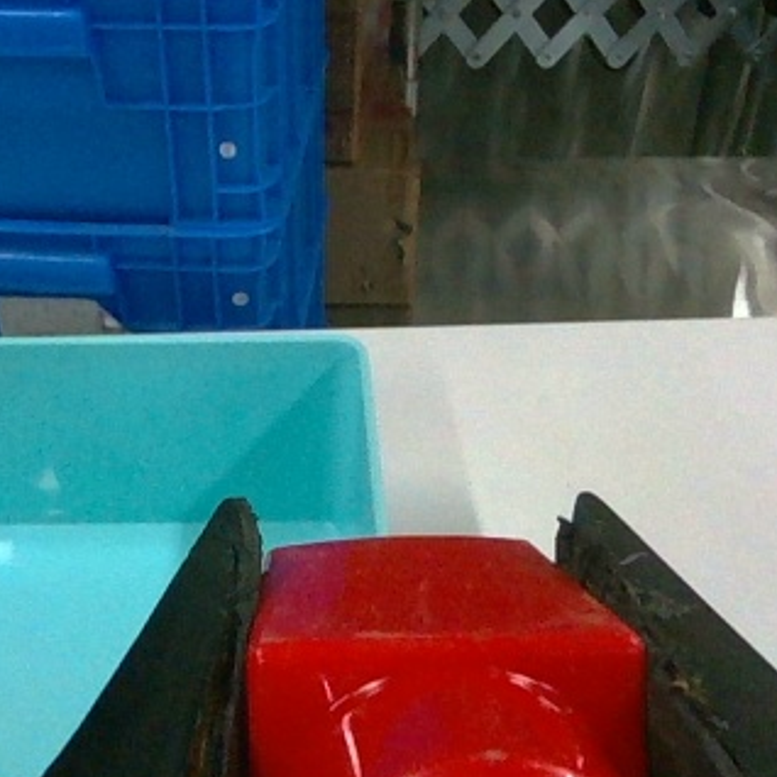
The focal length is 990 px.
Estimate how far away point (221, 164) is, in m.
0.611
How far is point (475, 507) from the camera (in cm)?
47.4
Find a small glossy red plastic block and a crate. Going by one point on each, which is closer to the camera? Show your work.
Small glossy red plastic block: pixel (448, 702), depth: about 7.4 cm
Crate: pixel (79, 98), depth: about 59.5 cm
Compare the depths: 7.4 < 59.5
Closer to the camera: small glossy red plastic block
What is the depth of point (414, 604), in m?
0.083
